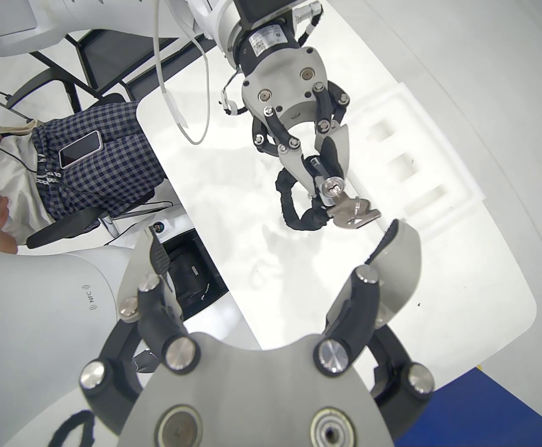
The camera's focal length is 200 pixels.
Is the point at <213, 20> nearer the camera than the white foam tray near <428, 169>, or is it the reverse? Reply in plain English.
When the point at <213, 20> and the white foam tray near <428, 169> are compared by distance to the camera, the closer is the point at <213, 20>.

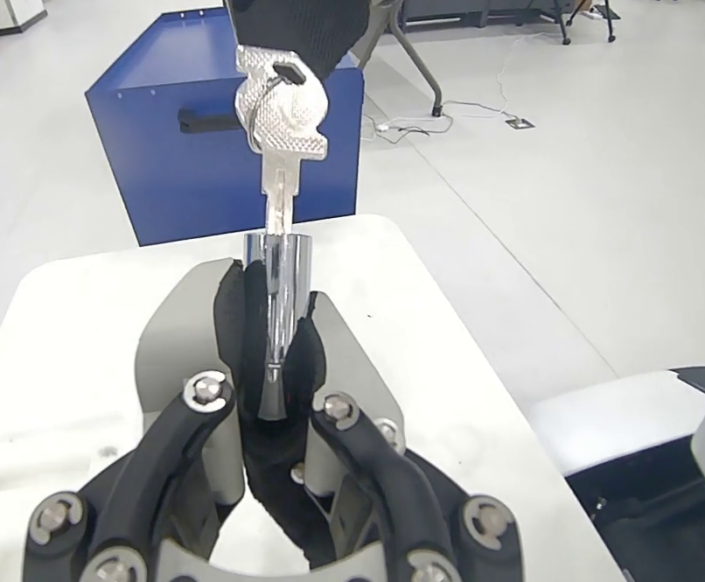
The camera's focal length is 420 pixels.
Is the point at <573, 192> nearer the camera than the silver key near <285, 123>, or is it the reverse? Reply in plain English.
When the point at <573, 192> and the silver key near <285, 123> are compared by distance to the camera, the closer is the silver key near <285, 123>.

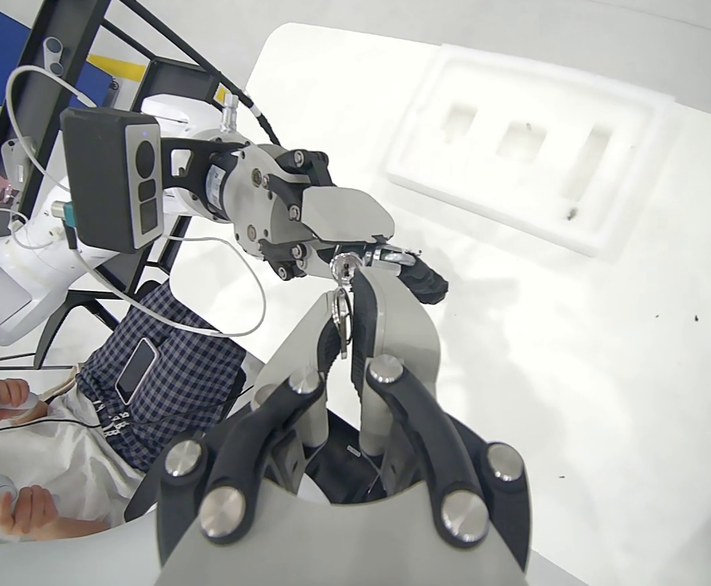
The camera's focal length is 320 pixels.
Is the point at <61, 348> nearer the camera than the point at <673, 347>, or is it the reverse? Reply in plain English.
When the point at <61, 348> and the point at <673, 347> are compared by distance to the camera, the closer is the point at <673, 347>.

